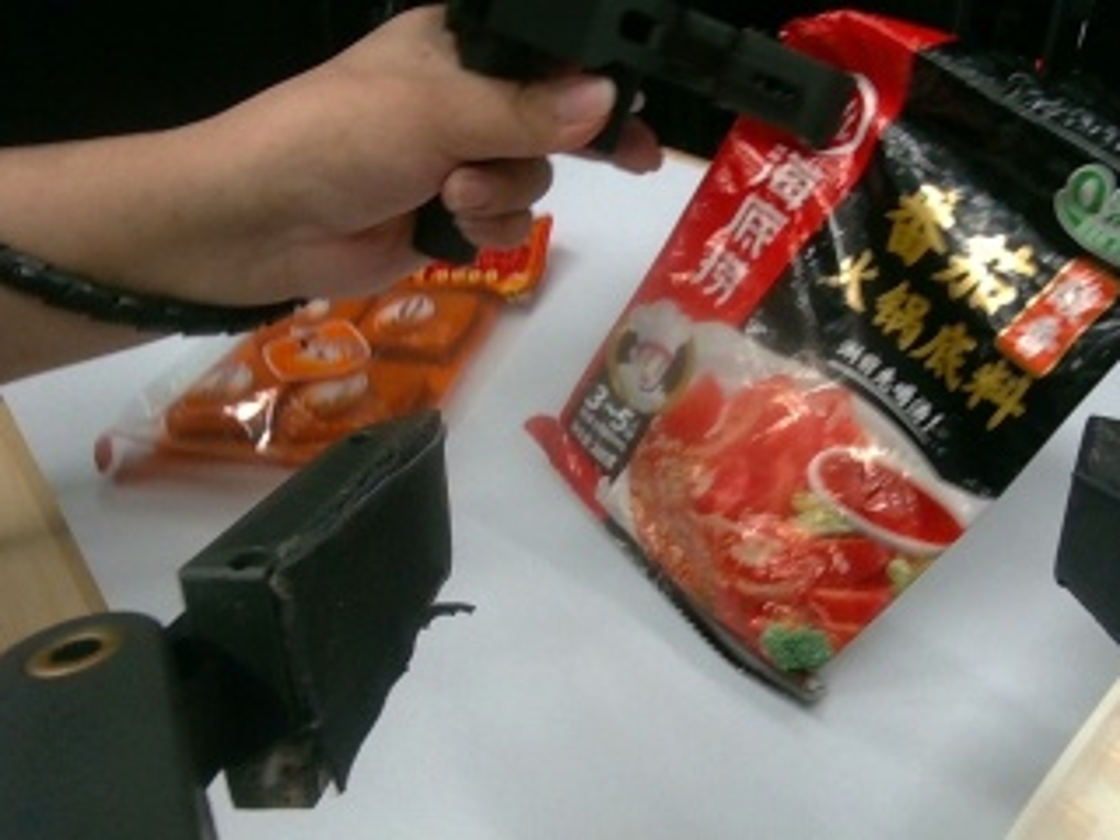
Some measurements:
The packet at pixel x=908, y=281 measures fourteen centimetres across.
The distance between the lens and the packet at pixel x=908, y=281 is twenty-three centimetres.
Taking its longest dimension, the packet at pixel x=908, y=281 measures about twenty-one centimetres.
